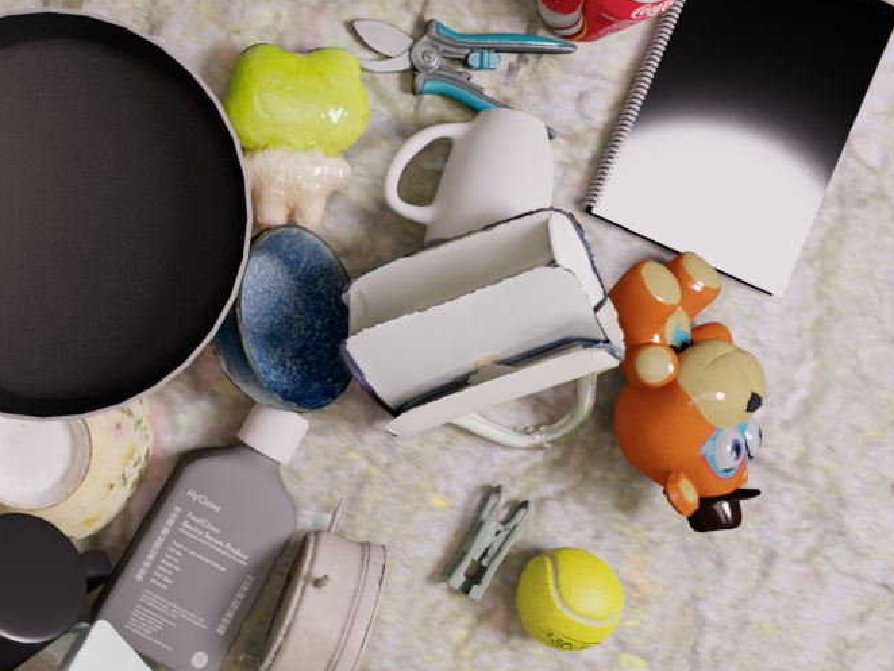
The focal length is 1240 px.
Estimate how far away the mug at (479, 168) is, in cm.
76.7
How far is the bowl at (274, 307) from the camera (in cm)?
75.5
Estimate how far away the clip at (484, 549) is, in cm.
80.8
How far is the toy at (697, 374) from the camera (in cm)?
78.1
